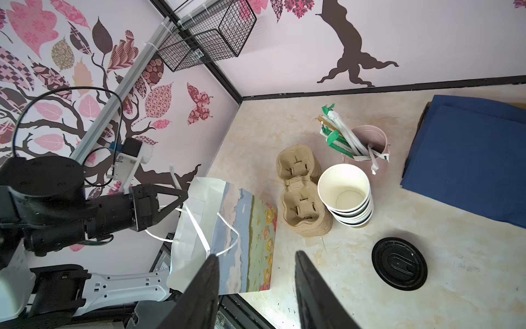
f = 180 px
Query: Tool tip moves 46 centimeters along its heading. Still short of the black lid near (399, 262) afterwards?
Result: No
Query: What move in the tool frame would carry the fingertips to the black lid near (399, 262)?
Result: Move the gripper 29.7 centimeters right, 26.6 centimeters down and 19.4 centimeters forward.
